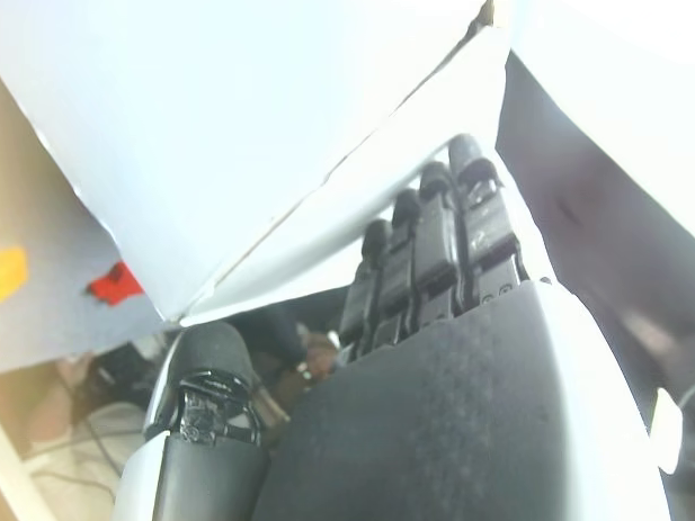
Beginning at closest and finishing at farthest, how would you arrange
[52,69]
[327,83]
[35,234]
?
[327,83] < [52,69] < [35,234]

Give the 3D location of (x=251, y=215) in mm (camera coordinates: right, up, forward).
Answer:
(-28, 13, 112)

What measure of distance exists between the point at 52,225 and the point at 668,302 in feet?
1.93

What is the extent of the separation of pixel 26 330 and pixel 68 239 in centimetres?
13.7

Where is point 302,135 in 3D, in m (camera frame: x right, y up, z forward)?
(-0.012, 0.034, 0.105)

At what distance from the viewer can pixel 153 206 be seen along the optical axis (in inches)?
4.99

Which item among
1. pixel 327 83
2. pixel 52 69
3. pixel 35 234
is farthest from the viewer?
pixel 35 234

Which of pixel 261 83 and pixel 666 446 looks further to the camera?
pixel 666 446

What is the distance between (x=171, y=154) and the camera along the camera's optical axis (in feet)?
0.40

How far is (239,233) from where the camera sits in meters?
0.11

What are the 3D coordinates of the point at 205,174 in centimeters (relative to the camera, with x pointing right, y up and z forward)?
(-4.3, 2.6, 11.8)

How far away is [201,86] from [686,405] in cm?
51.2

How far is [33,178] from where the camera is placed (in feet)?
0.80

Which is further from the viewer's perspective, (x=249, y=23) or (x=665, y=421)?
(x=665, y=421)

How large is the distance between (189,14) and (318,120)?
5.7cm

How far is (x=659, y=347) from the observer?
393mm

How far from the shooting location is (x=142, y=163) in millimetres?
128

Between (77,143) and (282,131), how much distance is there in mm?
86

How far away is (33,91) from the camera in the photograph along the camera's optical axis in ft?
0.49

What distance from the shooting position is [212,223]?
118 mm

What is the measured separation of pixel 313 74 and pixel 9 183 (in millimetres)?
239

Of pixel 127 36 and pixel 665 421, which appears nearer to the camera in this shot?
pixel 127 36

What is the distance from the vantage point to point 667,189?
358mm
